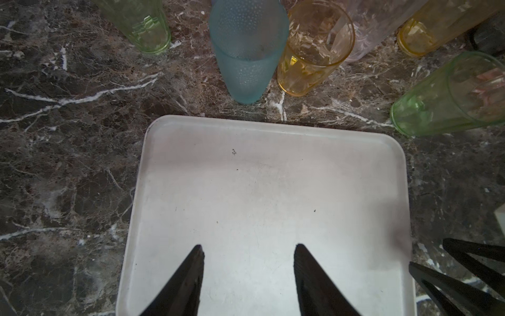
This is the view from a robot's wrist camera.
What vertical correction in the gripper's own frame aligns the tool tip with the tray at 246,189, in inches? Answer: 2.8 down
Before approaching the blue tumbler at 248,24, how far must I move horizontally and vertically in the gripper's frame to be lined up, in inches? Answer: 0.1 to the right, 4.5 up
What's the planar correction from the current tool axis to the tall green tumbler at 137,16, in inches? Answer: 5.4 to the left, 5.2 up
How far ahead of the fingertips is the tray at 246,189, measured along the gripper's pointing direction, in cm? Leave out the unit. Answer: 14.8
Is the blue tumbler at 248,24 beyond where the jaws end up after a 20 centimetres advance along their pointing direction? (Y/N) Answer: N
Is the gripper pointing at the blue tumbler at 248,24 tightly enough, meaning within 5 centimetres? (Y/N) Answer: N
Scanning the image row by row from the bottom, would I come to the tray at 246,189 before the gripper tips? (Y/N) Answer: N
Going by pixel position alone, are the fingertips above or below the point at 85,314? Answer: above
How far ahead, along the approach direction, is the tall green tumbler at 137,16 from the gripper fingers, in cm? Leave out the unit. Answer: 21.8
